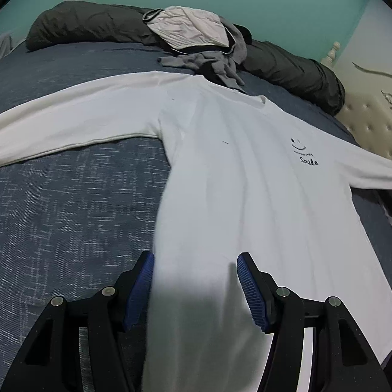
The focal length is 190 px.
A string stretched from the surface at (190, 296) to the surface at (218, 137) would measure 20 cm.
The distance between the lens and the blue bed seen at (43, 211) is 12 cm.
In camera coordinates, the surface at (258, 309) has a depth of 7 cm.
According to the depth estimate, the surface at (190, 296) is 11 cm from the camera.
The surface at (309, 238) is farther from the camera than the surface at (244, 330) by 8 cm.
